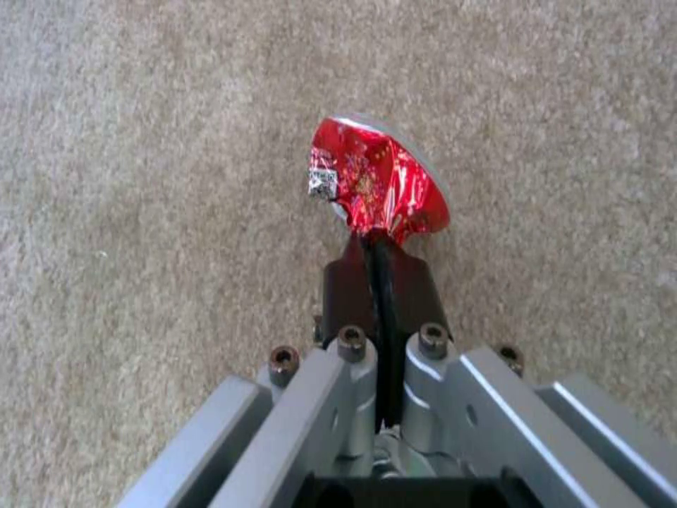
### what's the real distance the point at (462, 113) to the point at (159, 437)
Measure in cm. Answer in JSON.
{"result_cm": 17.9}

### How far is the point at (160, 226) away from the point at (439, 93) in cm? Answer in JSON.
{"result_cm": 14.6}

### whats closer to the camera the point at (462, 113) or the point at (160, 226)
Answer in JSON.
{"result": "point at (462, 113)"}

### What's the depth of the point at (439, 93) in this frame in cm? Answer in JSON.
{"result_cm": 15.2}

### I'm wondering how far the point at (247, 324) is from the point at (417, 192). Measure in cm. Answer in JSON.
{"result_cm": 8.8}

